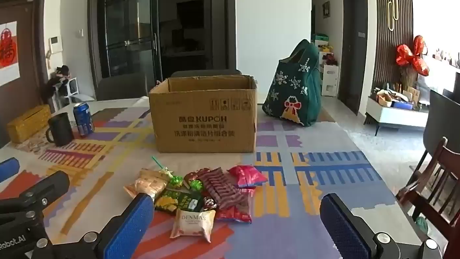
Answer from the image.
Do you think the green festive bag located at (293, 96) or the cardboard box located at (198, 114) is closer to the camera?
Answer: The cardboard box.
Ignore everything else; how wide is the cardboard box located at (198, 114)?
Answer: Probably around 23 cm.
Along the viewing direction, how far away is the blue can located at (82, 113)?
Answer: 52 cm from the camera.
